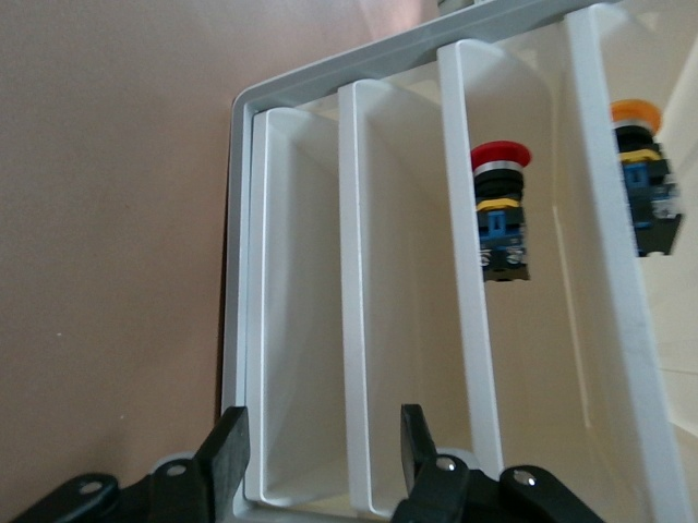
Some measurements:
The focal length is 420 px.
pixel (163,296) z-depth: 22.7 cm.
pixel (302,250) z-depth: 30.9 cm.
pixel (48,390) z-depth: 17.0 cm.
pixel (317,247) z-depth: 32.7 cm.
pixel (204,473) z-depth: 11.7 cm.
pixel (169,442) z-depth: 22.0 cm.
